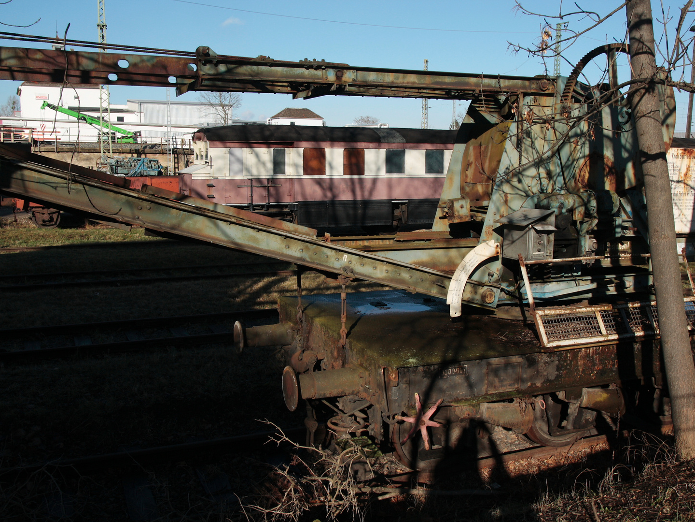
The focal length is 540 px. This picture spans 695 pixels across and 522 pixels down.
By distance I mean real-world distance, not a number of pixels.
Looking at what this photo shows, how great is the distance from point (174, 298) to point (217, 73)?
253 inches

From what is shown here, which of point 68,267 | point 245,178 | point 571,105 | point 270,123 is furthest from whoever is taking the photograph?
point 270,123

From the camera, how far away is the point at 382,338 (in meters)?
4.31

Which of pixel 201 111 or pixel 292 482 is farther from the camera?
pixel 201 111

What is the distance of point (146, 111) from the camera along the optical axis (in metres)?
73.3

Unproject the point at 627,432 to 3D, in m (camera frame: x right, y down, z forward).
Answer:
(2.59, 1.59, 4.99)

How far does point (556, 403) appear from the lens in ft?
14.8

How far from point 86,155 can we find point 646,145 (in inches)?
1303

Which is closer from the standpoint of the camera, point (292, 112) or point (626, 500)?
point (626, 500)

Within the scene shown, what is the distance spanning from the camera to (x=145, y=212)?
3668mm

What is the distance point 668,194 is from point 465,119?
2.42 meters

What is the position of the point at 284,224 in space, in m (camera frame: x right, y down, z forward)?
(-0.48, -0.28, 4.11)

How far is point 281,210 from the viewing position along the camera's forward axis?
1686 cm

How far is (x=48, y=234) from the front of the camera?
16.9m

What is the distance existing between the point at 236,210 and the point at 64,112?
42.3 metres

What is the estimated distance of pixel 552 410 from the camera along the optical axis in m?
4.51

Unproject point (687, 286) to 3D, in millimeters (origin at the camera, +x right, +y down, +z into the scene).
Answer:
(5886, 447, 9323)

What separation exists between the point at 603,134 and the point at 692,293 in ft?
5.22

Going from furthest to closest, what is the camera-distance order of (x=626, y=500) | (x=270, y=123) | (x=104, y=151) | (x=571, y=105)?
1. (x=270, y=123)
2. (x=104, y=151)
3. (x=571, y=105)
4. (x=626, y=500)

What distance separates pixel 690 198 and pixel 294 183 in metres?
12.7

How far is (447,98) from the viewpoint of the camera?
188 inches

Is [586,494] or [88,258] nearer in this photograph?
[586,494]

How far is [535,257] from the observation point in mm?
4295
